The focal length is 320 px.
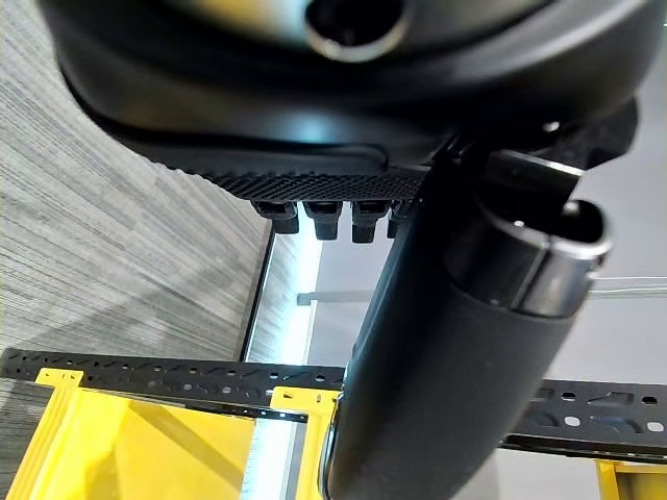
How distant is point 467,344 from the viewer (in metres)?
0.061

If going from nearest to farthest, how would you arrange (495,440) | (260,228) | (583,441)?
(495,440)
(583,441)
(260,228)

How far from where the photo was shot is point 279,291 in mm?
1151

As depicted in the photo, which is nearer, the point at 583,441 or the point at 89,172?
the point at 583,441

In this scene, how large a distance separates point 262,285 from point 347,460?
1.022 meters

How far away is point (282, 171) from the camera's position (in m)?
0.066

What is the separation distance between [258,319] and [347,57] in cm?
106.5

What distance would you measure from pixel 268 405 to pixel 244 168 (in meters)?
0.326

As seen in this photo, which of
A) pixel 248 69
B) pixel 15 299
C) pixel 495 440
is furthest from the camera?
pixel 15 299

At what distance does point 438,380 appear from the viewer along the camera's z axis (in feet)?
0.214

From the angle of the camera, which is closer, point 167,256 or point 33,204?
point 33,204

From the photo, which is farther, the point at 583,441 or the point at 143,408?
the point at 143,408

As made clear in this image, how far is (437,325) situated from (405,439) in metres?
0.031

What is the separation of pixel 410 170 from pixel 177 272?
2.754 ft

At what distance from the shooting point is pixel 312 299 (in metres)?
1.287

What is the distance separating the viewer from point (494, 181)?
0.178 feet

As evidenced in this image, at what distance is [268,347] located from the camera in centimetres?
109.5

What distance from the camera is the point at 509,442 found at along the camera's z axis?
0.893 ft

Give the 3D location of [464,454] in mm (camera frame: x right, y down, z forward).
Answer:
(26, 43, 72)

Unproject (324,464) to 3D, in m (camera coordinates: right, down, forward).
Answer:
(-0.008, 0.063, 0.099)

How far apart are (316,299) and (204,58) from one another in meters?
1.255

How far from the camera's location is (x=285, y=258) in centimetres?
119.1

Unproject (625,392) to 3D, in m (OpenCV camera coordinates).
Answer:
(0.240, 0.109, 0.269)
